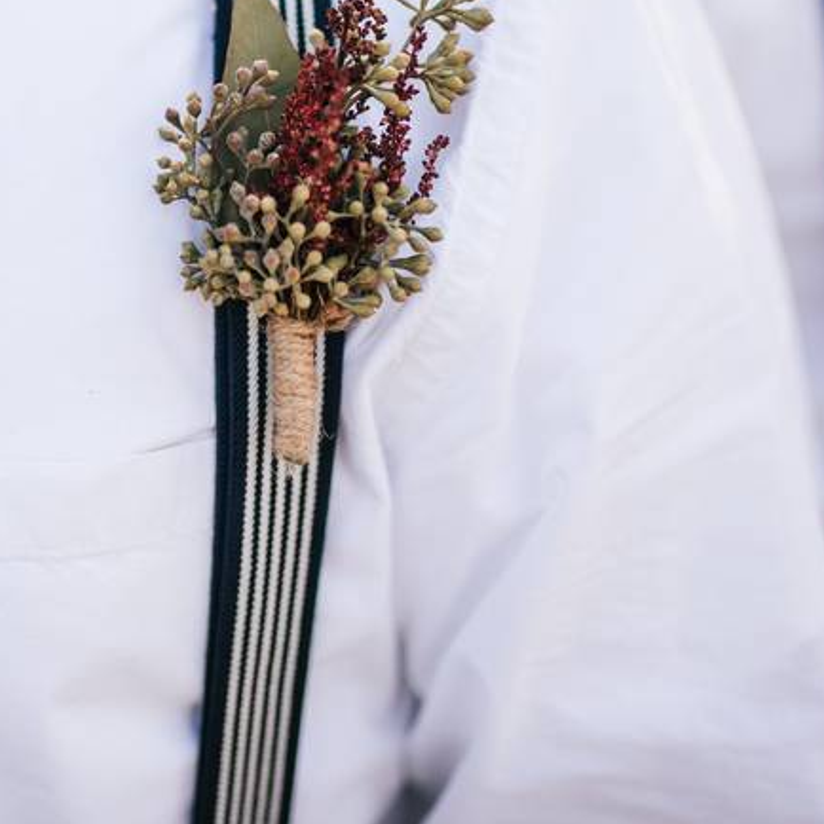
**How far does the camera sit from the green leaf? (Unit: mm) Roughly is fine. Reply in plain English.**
Approximately 683 millimetres.

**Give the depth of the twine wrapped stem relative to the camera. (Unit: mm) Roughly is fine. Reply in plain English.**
Approximately 674 millimetres.

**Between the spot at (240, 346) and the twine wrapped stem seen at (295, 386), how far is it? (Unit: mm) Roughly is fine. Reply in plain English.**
I'd say 24 millimetres.

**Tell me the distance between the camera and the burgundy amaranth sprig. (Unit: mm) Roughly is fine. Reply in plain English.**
It's roughly 666 millimetres from the lens.

